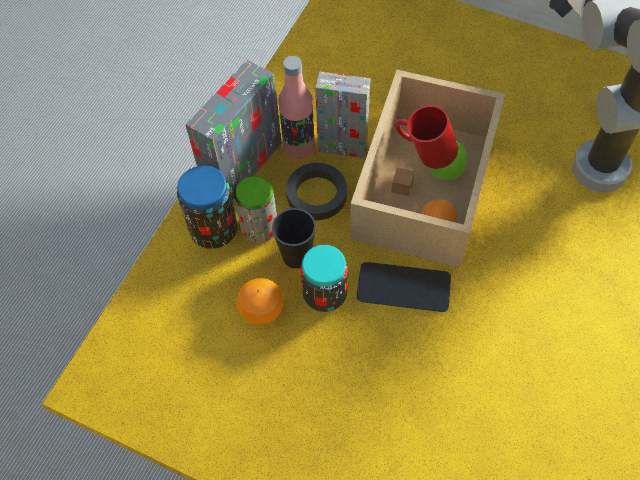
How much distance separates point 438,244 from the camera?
52.87 inches

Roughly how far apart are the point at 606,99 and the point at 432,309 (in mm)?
450

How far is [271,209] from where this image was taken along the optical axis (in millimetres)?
1348

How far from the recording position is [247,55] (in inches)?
109.90

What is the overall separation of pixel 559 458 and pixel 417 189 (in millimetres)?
528

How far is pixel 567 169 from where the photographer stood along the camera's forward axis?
1.48 meters

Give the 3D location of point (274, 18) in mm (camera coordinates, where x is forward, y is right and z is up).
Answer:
(2875, -163, 795)

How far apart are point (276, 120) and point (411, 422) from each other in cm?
58.7

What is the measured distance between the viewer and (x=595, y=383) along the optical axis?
4.195 ft

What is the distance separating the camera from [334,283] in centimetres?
126.9

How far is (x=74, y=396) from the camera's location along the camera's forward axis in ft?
4.23

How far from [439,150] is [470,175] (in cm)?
14.9

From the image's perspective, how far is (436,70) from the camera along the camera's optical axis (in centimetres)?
160.8

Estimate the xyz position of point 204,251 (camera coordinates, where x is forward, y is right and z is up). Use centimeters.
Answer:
(141.5, -20.3, -2.0)

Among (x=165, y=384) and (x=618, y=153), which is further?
(x=618, y=153)

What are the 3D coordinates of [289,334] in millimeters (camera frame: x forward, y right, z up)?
(1334, -51, -157)

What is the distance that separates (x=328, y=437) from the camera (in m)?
1.25

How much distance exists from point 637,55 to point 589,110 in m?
0.37

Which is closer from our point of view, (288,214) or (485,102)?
(288,214)

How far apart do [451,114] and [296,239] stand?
0.38 m
